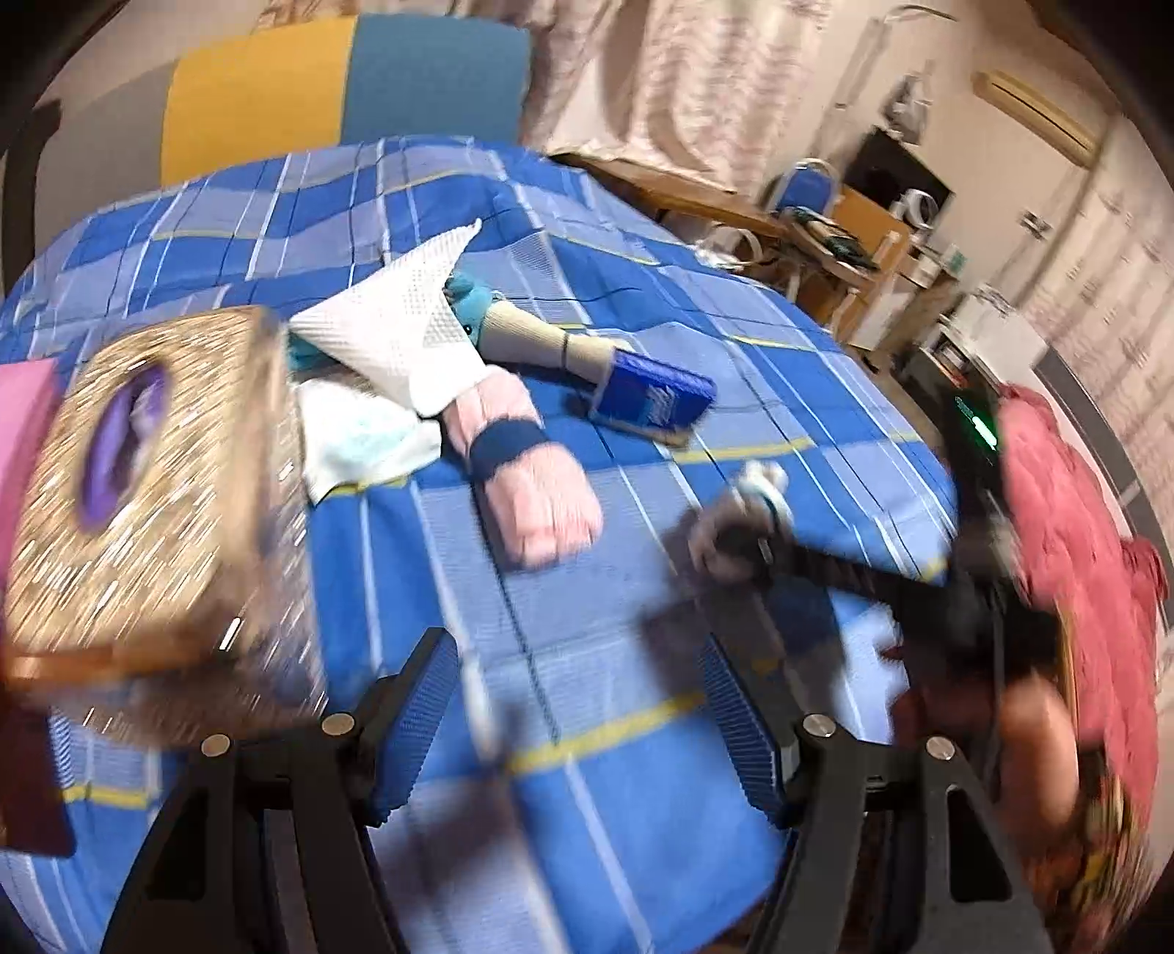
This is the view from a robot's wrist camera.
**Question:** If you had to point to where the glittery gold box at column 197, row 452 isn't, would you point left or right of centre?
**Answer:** right

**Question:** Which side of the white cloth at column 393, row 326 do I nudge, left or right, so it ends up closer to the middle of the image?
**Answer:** left

